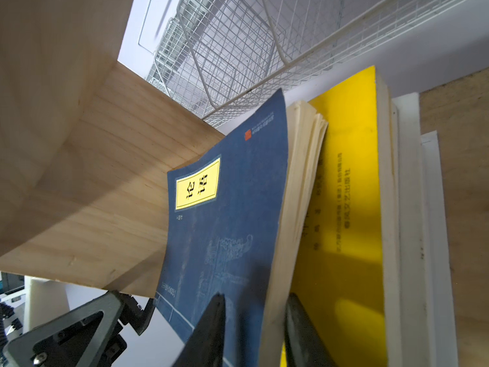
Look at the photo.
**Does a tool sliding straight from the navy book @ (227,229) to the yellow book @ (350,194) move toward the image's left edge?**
No

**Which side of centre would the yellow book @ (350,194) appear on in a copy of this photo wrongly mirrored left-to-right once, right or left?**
Left

